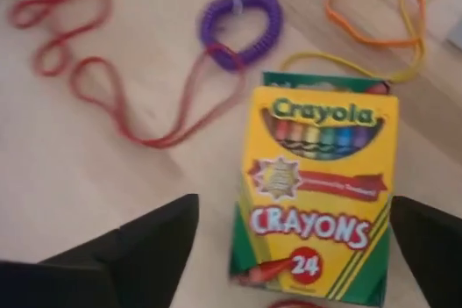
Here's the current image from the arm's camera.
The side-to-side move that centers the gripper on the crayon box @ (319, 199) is 1.1 centimeters to the right.
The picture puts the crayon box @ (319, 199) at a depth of 13.1 centimeters.
